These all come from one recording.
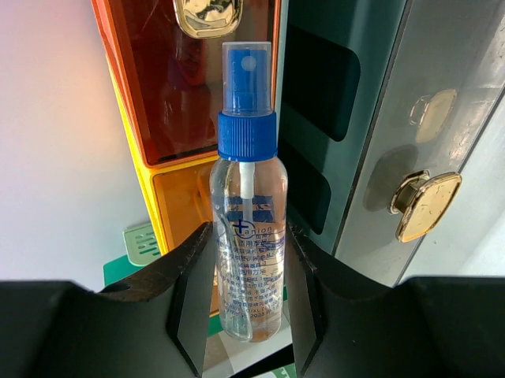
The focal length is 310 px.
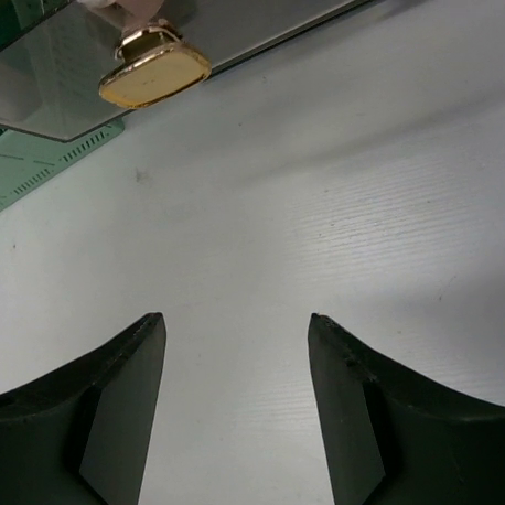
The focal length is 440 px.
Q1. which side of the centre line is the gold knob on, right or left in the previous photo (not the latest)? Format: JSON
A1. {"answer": "right"}

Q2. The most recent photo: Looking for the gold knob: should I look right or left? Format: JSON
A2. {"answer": "left"}

